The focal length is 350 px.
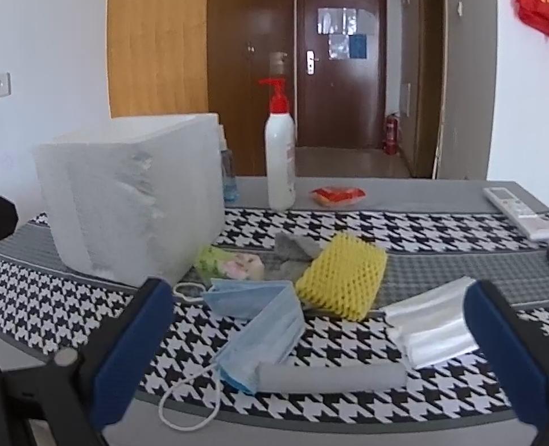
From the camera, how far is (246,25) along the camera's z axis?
1.897 metres

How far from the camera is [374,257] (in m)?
0.368

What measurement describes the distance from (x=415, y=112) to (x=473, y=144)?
1.441m

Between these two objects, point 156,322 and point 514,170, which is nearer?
point 156,322

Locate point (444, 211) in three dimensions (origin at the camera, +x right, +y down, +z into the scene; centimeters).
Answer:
(26.5, -1.3, 50.0)

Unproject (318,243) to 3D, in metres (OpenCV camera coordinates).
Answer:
(0.056, 0.027, 0.443)

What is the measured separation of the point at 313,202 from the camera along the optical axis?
564 mm

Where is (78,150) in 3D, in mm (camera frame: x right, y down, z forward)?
(-202, -66, 309)

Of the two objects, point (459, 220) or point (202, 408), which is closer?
point (202, 408)

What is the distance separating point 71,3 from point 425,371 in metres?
1.788

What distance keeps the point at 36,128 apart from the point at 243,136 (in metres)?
1.254

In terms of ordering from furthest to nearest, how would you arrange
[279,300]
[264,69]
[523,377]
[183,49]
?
[264,69] > [183,49] > [279,300] > [523,377]

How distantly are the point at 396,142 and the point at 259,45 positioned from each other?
2.059 metres

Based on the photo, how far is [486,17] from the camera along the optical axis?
3.659 ft

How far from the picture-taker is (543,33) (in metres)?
0.960

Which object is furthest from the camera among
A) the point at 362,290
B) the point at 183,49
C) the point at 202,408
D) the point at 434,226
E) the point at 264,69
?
the point at 264,69

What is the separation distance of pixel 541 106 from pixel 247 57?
1703 mm

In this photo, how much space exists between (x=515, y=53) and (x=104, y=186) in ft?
4.926

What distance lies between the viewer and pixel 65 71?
1.266 meters

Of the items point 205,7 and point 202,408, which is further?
point 205,7

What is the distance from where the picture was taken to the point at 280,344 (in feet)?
0.878

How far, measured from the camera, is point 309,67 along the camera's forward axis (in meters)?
3.676

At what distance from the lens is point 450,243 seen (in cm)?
41.6
